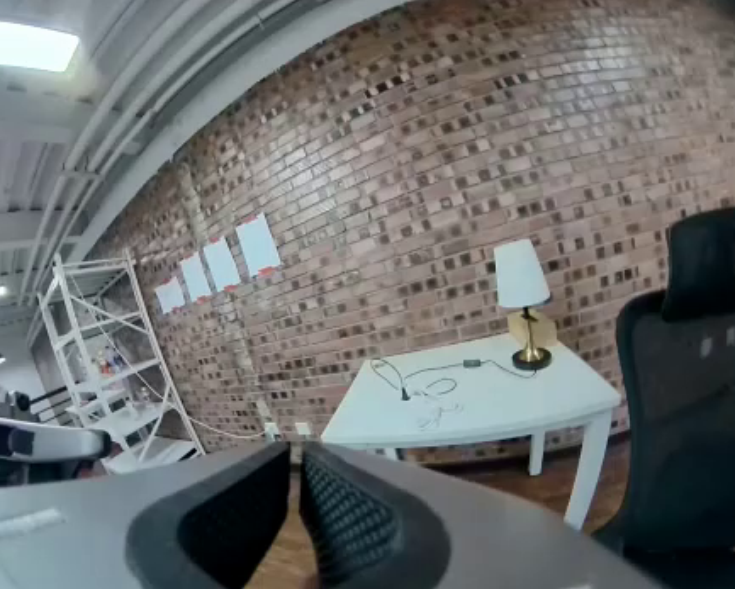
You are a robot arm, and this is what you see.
Tell me: the surface at (460, 297) or the surface at (316, 460), which is nearer the camera?
(a) the surface at (316, 460)
(b) the surface at (460, 297)
=> a
Judge whether the surface at (535, 308) lies more than 460 millimetres away from the camera.
(a) No
(b) Yes
=> b
Assess if the surface at (311, 238) is at a larger distance from the camera than the surface at (185, 302).
(a) No
(b) Yes
=> a
Which of these two is further from the camera: the surface at (291, 382), the surface at (316, 448)?
(a) the surface at (316, 448)
(b) the surface at (291, 382)
=> b
how far apart the surface at (316, 460) and the surface at (316, 448)
=> 6 millimetres
